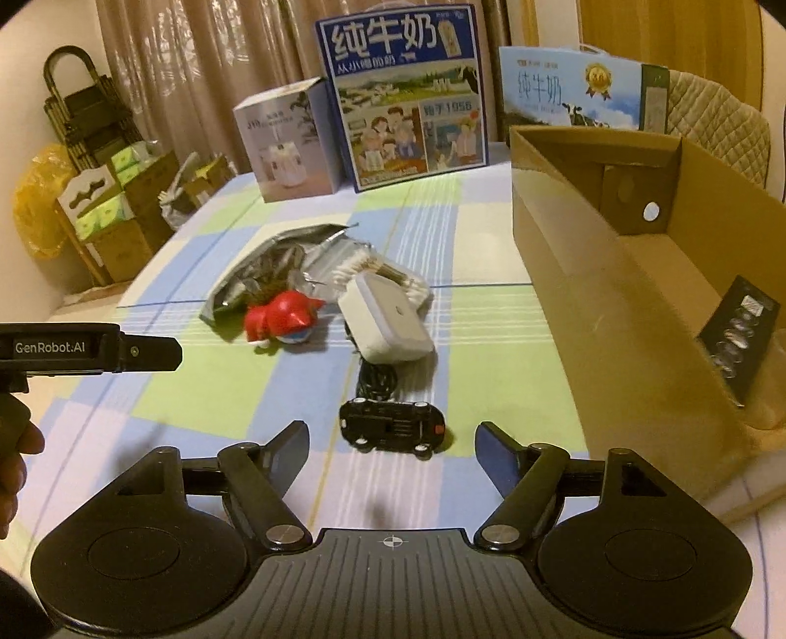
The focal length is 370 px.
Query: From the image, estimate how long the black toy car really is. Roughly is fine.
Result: About 0.07 metres
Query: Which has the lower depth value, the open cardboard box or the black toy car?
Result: The open cardboard box
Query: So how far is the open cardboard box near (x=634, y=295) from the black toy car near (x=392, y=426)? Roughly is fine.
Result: About 0.15 metres
